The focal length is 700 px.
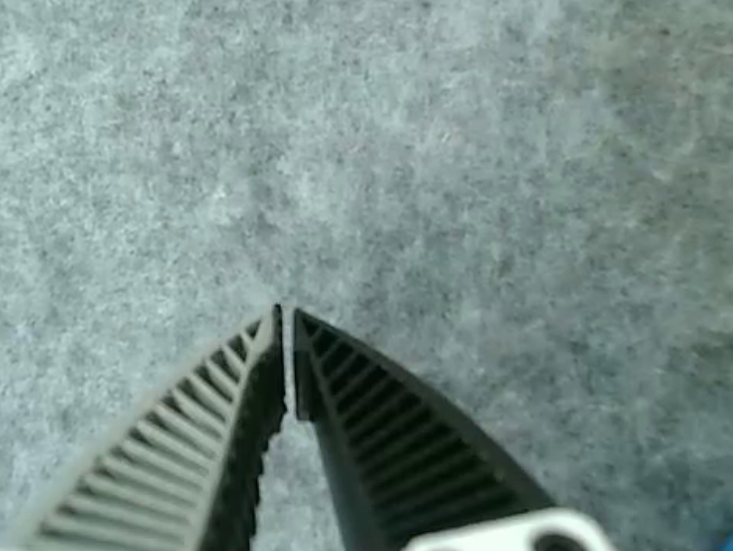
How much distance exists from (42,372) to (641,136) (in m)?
0.15

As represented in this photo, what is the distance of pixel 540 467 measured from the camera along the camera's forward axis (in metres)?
0.15

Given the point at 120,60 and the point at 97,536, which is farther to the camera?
the point at 120,60

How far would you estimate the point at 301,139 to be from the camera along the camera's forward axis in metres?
0.16

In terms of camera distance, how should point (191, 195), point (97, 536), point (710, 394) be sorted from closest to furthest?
1. point (97, 536)
2. point (710, 394)
3. point (191, 195)

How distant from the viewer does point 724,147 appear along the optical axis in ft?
0.47

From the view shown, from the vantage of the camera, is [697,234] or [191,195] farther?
[191,195]

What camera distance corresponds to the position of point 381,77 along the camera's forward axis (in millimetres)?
155

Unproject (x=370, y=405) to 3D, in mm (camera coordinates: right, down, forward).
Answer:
(1, 19, 106)

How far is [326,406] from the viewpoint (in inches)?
4.18

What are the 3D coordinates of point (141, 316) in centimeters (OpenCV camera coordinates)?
(-5.3, 0.9, 16.5)

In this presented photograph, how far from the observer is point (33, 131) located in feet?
0.56

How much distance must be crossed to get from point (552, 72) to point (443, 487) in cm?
9.5

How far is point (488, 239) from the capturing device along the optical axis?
0.15 meters

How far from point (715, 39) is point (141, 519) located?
5.38 inches

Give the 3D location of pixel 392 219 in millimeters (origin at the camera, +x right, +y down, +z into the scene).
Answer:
(6, -12, 154)

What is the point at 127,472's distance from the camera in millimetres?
90

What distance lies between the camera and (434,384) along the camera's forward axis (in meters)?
0.15

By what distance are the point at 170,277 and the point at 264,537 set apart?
0.06 meters

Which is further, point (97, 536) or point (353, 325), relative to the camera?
point (353, 325)

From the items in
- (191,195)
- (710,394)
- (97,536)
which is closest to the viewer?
(97,536)

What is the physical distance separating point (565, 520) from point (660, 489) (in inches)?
2.95

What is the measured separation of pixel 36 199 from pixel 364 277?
0.274 feet
